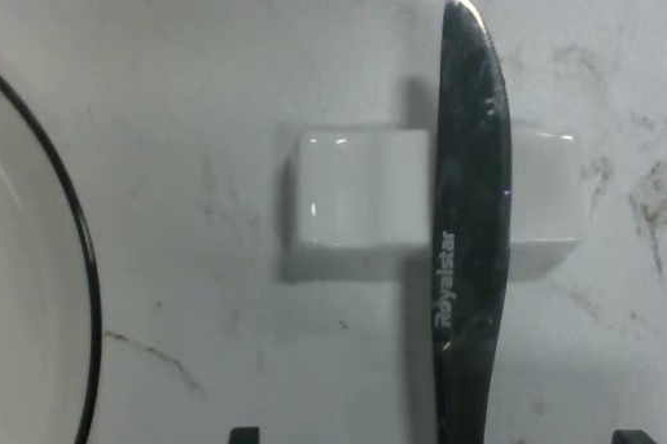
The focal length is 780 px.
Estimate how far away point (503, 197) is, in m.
0.197
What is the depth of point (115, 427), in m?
0.213
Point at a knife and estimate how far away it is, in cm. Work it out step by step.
Location: (472, 187)
Opposite edges: (431, 285), (504, 287)
Apparent size = sqrt((504 - 431)**2 + (287 - 285)**2) = 73 px
True size ~ 1.8 cm
Depth = focal length * true size / apparent size = 780 * 1.8 / 73 = 19.2 cm
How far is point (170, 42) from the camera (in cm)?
22.4
